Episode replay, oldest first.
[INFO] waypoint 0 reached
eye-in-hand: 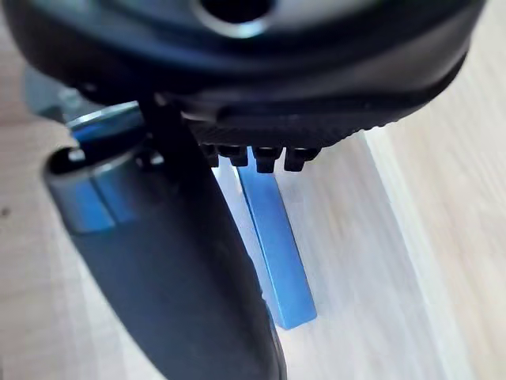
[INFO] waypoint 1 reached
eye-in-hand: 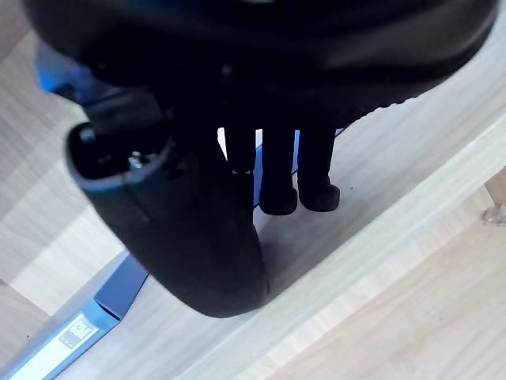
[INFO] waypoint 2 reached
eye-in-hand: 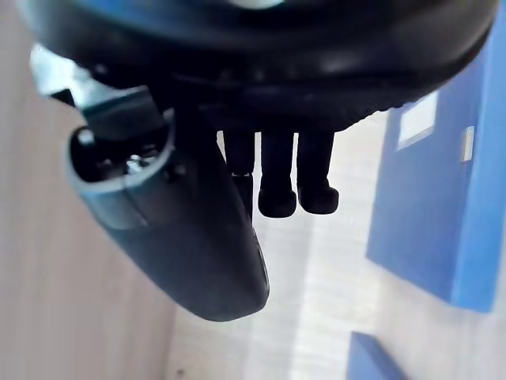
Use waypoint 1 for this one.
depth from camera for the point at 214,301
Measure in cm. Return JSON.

{"estimate_cm": 8}

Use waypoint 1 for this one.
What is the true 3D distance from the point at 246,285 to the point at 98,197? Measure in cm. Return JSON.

{"estimate_cm": 6}

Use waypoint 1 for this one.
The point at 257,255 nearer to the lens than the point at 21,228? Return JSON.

{"estimate": true}

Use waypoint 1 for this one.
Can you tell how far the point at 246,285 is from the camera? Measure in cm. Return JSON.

{"estimate_cm": 8}

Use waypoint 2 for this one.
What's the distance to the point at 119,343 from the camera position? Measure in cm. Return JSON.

{"estimate_cm": 31}

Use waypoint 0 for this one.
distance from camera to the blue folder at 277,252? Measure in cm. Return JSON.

{"estimate_cm": 18}

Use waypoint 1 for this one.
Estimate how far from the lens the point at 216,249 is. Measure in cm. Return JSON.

{"estimate_cm": 7}

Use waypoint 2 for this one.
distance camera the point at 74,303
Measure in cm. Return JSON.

{"estimate_cm": 23}

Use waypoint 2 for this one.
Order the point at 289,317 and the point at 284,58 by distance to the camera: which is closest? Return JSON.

{"estimate": "point at 284,58"}

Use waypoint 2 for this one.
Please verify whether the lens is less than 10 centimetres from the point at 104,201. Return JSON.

{"estimate": true}

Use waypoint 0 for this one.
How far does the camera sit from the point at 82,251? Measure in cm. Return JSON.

{"estimate_cm": 5}

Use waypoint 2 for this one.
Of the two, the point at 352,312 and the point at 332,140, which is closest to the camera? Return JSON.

{"estimate": "point at 332,140"}

